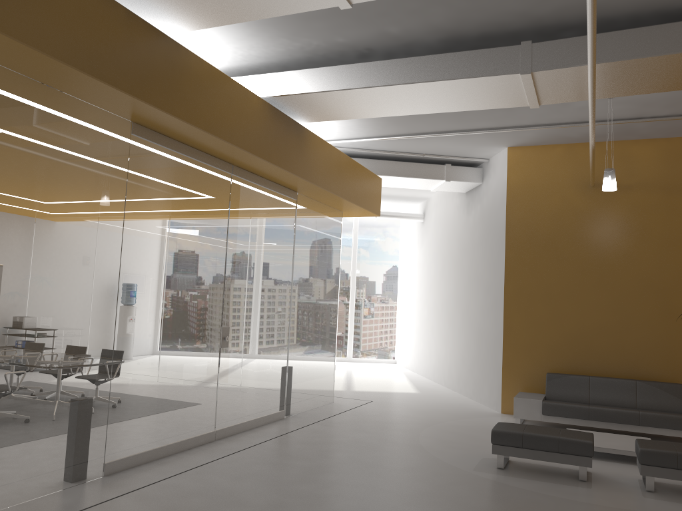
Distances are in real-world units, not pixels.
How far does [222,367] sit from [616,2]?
5.59m

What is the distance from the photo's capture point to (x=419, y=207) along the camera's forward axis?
16.0 metres

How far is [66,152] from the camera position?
4.90 m

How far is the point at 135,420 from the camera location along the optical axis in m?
5.70

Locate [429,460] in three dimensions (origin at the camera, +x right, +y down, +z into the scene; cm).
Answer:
(96, 225, 645)

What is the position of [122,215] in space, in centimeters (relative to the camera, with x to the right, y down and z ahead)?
(-203, -38, 550)

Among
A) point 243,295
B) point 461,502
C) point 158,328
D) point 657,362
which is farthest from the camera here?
point 657,362

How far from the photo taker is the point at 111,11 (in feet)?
15.4

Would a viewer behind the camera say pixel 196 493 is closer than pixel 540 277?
Yes

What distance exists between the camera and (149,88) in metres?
5.10

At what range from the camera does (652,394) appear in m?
8.57

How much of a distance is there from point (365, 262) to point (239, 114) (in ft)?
38.6

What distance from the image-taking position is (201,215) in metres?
6.62

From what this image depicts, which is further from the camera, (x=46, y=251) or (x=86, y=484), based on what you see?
(x=86, y=484)

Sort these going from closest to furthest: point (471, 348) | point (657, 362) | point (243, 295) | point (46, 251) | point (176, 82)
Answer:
point (46, 251) → point (176, 82) → point (243, 295) → point (657, 362) → point (471, 348)

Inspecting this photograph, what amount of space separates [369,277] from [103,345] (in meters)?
12.9

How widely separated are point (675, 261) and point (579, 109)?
2904 millimetres

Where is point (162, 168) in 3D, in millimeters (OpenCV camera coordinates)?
(-1815, -886, 6018)

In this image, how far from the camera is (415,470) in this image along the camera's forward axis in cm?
602

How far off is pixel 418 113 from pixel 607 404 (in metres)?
5.15

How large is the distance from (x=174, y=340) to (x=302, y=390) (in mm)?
3174

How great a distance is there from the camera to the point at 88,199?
16.8ft

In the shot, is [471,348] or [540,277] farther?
[471,348]
